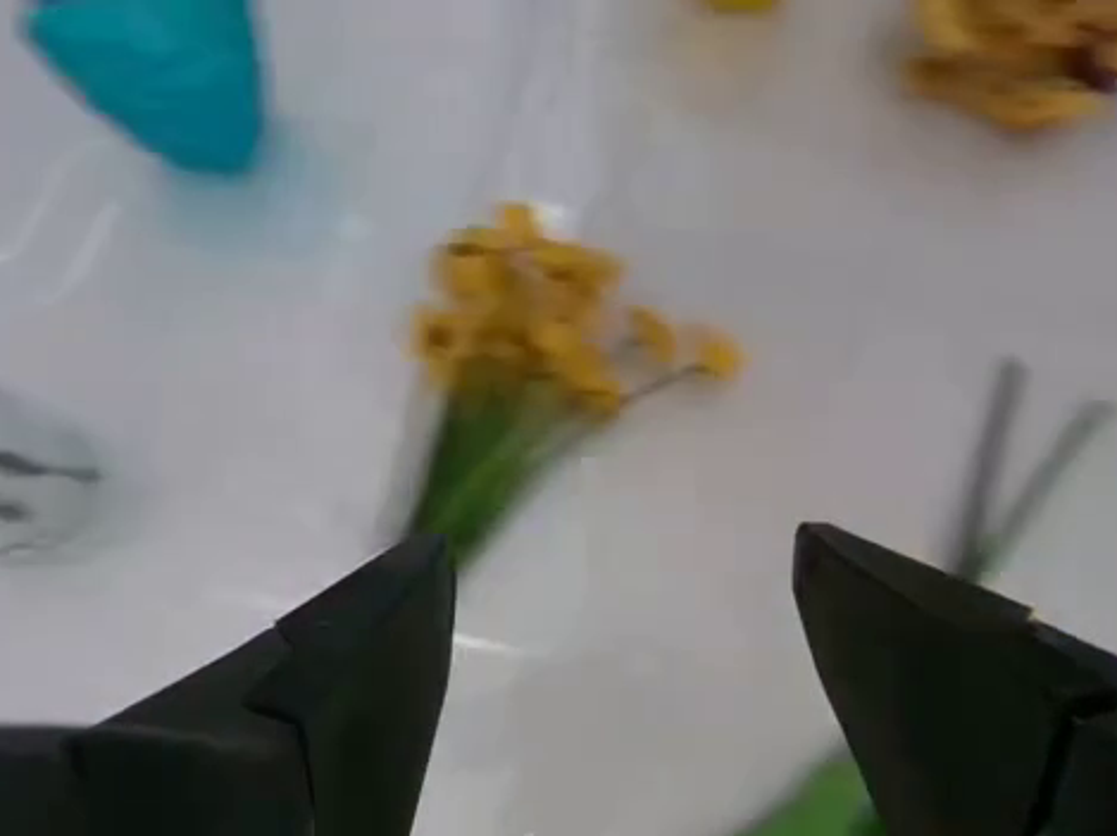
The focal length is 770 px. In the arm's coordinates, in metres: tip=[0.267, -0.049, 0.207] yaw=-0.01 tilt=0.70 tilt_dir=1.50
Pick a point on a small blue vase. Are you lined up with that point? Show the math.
Small blue vase: pixel (153, 58)
Where the gripper would land, going straight down: (549, 667)
Gap right in the picture ≈ -0.158 m
Gap up in the picture ≈ 0.220 m
Picture right, in the arm's axes = (cos(yaw), sin(yaw)) = (cos(-0.01), sin(-0.01)) = (1.000, -0.010)
Picture up, in the arm's axes = (-sin(yaw), cos(yaw)) = (0.010, 1.000)
Move = gap right * picture right + gap up * picture up = -0.158 * (1.000, -0.010) + 0.220 * (0.010, 1.000) = (-0.156, 0.222) m
Target = tip + move = (0.267, -0.049) + (-0.156, 0.222) = (0.111, 0.173) m
Distance to move = sqrt((-0.156)^2 + 0.222^2) = 0.271 m
Lined up (within 0.02 m)? 0.271 >= 0.02, so no
